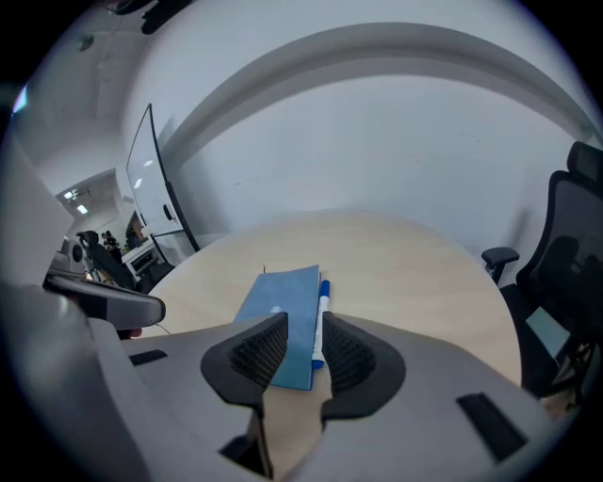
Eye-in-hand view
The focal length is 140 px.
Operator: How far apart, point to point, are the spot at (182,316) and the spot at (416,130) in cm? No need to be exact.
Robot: Roughly 103 centimeters.
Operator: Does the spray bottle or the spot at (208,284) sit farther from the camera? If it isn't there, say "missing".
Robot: missing
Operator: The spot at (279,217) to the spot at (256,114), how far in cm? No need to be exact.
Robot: Roughly 61 centimeters.
